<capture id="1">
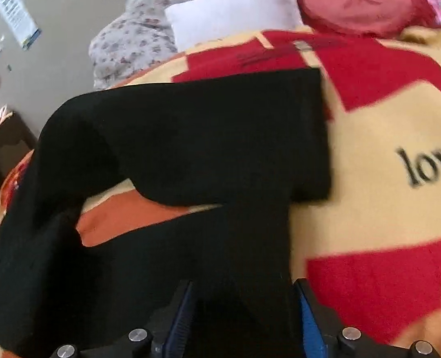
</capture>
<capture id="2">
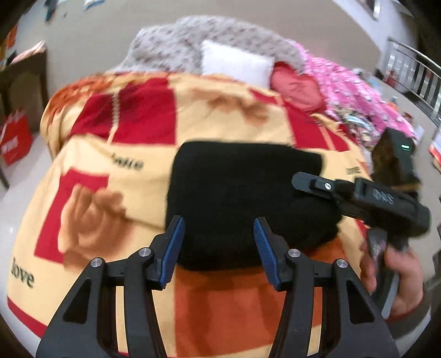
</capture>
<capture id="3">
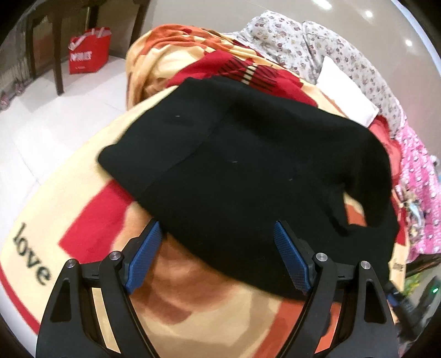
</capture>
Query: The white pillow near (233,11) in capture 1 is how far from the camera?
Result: 616 mm
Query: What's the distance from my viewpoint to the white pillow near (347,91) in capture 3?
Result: 540 mm
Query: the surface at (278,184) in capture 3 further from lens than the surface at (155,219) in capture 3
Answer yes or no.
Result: yes
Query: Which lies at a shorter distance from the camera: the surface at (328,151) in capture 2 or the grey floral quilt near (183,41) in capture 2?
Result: the surface at (328,151) in capture 2
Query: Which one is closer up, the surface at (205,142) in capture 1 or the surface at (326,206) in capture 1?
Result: the surface at (326,206) in capture 1
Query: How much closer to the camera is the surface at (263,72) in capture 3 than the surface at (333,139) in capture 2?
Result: 161 mm
